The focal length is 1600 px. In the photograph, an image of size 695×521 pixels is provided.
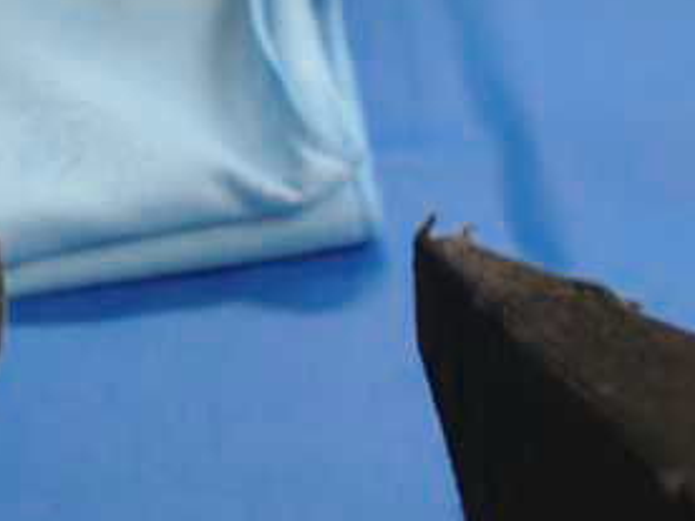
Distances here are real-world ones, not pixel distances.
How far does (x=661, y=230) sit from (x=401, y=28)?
12.6 centimetres

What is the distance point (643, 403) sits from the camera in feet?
0.36

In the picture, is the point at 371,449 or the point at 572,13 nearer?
the point at 371,449

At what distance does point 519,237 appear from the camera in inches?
18.75

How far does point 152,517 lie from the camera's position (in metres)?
0.40

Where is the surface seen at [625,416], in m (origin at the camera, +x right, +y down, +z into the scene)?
(0.018, 0.010, 0.108)

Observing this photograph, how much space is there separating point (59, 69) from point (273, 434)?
6.55 inches

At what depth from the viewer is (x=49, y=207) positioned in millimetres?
465

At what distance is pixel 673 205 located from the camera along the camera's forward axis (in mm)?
487

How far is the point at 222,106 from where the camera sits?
1.659 ft

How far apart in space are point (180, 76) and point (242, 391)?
0.13 metres

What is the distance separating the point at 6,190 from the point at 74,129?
0.117 feet

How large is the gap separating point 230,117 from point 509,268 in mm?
359

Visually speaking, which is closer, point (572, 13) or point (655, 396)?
point (655, 396)

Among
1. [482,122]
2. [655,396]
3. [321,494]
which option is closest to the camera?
[655,396]

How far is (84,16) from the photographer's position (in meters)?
0.55

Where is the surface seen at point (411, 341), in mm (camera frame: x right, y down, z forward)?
(18, 22, 446)

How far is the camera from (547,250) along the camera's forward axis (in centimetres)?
47.2

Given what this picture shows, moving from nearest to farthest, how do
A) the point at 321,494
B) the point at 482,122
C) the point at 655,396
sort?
the point at 655,396, the point at 321,494, the point at 482,122

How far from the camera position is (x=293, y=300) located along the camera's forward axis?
18.05 inches

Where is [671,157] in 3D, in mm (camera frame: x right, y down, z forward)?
(99, -32, 503)

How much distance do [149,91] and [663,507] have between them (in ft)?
1.41

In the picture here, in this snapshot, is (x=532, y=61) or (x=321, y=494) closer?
(x=321, y=494)
